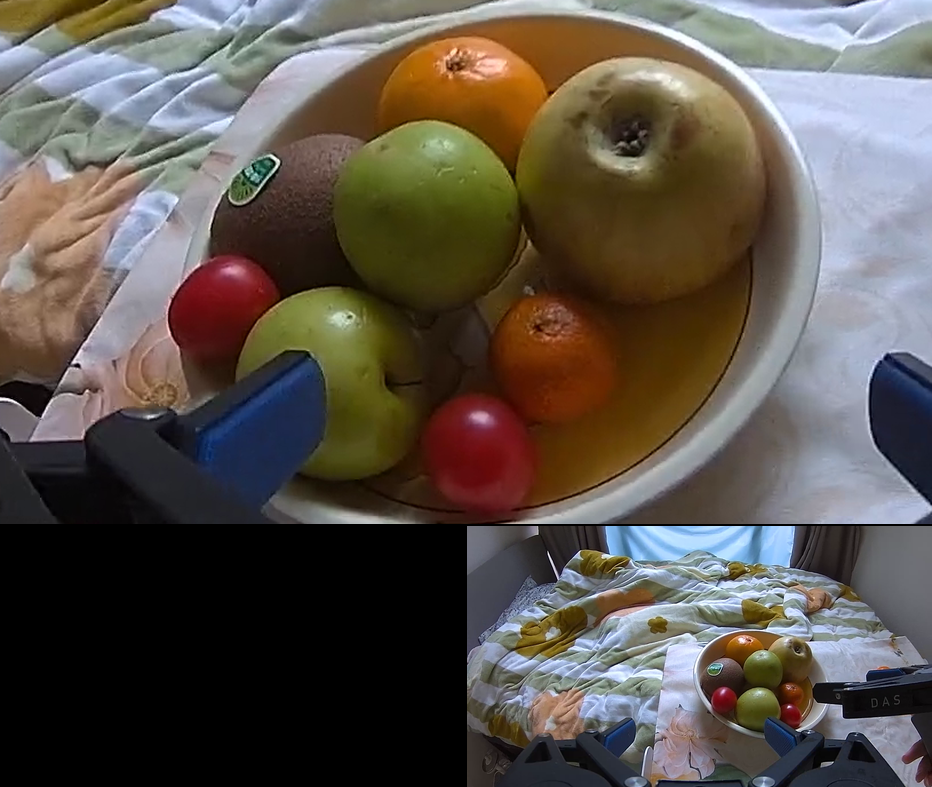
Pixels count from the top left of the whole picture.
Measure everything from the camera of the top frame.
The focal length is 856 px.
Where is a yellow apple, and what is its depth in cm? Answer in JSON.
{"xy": [644, 182], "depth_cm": 21.6}
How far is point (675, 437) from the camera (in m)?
0.209
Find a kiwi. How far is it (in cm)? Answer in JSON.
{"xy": [289, 211], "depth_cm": 24.3}
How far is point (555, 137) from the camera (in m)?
0.227
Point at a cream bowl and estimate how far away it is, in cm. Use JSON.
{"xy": [793, 187], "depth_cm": 23.8}
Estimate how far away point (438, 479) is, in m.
0.203
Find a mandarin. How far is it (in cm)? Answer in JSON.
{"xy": [554, 360], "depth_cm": 21.5}
